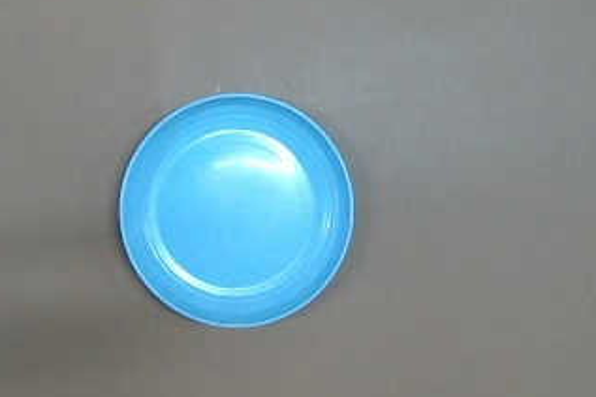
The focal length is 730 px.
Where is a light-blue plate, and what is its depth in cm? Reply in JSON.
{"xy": [237, 187], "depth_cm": 62.8}
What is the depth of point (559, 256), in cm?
64.8
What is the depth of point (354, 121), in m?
0.636
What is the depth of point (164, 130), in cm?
61.2
